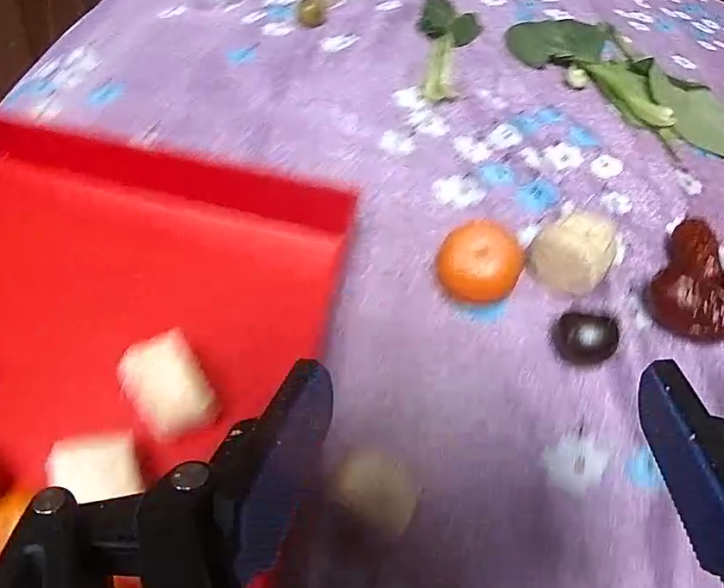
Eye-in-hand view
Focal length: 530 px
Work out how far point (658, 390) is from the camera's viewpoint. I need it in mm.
95

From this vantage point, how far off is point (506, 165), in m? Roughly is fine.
0.29

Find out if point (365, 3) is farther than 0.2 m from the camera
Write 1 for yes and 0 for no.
1

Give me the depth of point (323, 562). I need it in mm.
168

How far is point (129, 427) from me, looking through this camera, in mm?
187

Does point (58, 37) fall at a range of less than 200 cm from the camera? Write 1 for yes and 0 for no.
1

